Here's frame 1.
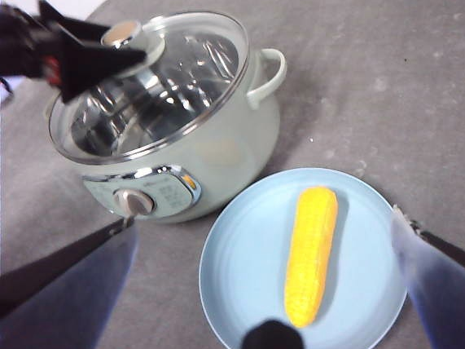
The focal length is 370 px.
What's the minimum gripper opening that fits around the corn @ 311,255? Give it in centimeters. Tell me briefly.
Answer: Best guess: 4 centimeters.
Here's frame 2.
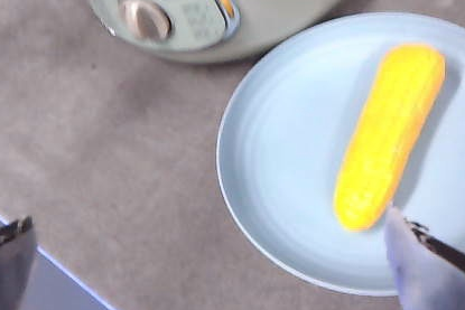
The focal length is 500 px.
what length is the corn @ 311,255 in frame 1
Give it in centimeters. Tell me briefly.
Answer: It's 13 centimeters long.
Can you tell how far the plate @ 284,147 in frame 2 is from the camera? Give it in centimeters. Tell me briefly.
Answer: The depth is 36 centimeters.
